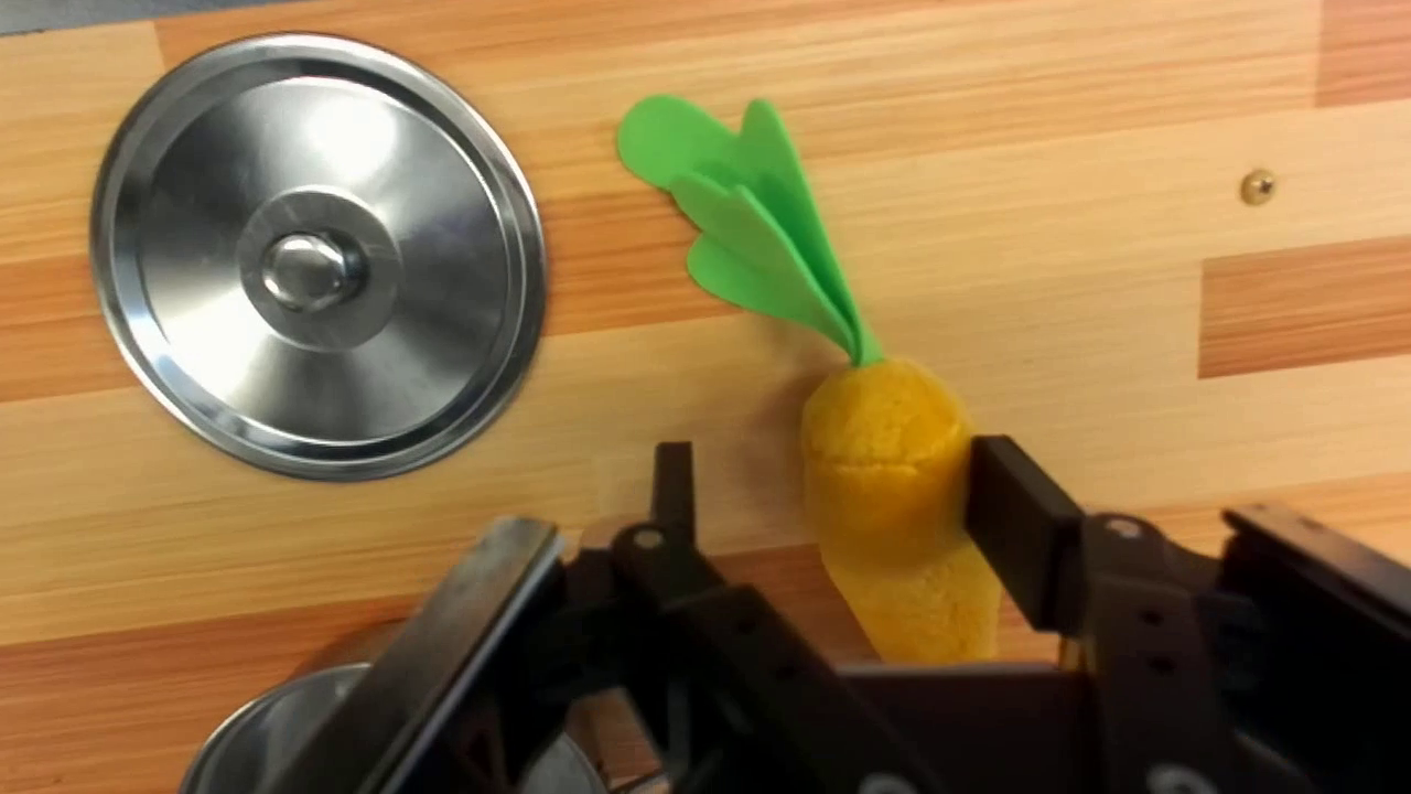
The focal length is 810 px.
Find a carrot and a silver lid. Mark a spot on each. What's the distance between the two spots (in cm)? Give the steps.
Carrot: pixel (887, 485), depth ~ 16.4 cm
Silver lid: pixel (320, 265), depth ~ 18.2 cm
Gap in the image plane ~ 13.3 cm
Depth gap = 18.2 - 16.4 = 1.8 cm
Straight-line distance = sqrt(gap in the image plane**2 + depth gap**2) = sqrt(13.3**2 + 1.8**2) = 13.4 cm
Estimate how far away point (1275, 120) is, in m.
0.184
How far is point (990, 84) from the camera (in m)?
0.180
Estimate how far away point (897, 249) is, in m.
0.187
